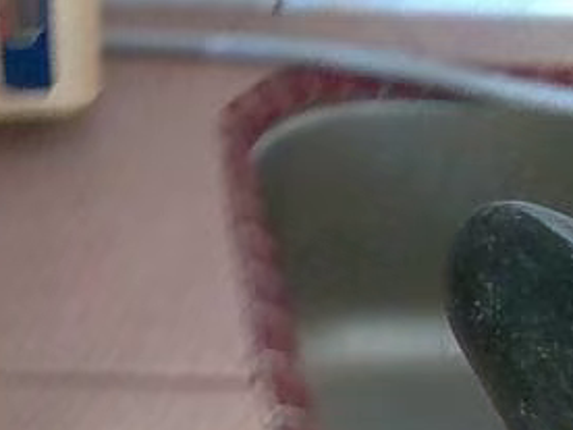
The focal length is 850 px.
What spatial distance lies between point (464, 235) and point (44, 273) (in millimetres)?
172

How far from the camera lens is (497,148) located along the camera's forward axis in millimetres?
410

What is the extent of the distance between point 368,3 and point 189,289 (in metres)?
0.257

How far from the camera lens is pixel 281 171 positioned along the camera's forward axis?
1.241 feet

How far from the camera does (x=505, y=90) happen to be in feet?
1.301

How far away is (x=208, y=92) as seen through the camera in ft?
1.188

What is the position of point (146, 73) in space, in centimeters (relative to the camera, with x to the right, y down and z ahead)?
(-6.3, -6.4, 36.8)

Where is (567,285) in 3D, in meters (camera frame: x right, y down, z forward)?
(0.027, 0.007, 0.086)

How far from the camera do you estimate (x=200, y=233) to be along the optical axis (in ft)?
0.911

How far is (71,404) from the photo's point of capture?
8.25 inches

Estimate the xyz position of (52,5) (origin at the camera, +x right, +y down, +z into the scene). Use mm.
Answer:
(-76, -69, 263)

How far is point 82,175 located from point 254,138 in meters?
0.084

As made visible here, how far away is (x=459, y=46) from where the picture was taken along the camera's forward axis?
43.8 cm

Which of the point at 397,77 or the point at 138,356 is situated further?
the point at 397,77

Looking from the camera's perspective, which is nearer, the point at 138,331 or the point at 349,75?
the point at 138,331

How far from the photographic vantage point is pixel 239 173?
1.018 ft

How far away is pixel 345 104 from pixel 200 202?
11.9cm

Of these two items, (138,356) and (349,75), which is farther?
(349,75)

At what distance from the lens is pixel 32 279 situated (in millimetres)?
246

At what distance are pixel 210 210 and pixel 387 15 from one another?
0.216m

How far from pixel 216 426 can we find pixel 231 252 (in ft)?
0.241
